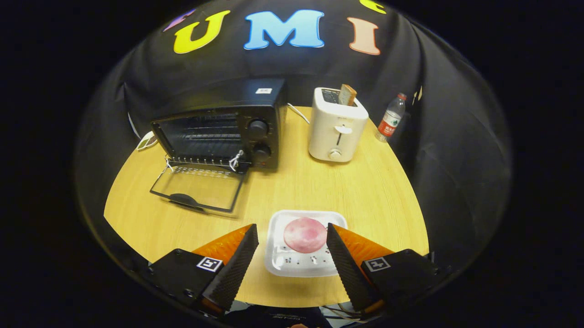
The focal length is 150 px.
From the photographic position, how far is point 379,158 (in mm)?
428

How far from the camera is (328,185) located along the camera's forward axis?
34.1 centimetres

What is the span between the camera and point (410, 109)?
0.57 m

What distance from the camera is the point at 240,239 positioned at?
105 mm

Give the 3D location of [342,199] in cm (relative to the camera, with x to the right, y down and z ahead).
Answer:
(10.5, 8.7, 31.3)

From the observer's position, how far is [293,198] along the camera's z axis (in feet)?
1.02

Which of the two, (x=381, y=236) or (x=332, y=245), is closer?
(x=332, y=245)

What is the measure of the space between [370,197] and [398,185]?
0.12 metres

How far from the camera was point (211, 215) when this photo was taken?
10.17 inches

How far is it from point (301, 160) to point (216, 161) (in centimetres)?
22.4

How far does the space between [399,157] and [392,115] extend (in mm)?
442

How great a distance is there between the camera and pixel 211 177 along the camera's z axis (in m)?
0.34

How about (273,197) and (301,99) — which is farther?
(301,99)

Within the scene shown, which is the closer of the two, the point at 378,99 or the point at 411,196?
the point at 411,196

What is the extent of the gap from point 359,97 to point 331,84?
6.50 inches

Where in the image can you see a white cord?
(299, 113)

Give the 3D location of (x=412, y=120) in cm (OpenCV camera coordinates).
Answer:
(65.1, -29.5, 58.3)

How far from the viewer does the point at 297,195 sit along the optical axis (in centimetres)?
31.6

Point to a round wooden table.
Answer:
[319,192]
